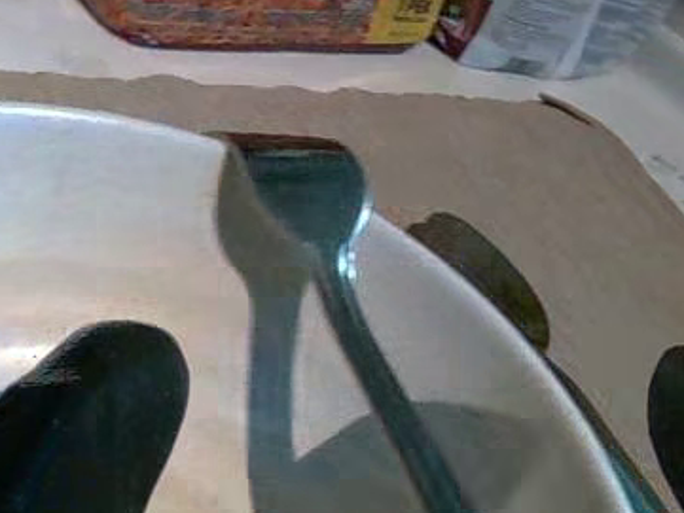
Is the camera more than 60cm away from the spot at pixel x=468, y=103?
no

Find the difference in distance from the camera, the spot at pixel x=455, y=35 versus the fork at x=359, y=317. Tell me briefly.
Around 28.4cm deeper.

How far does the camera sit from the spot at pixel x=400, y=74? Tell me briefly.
About 39.7cm.

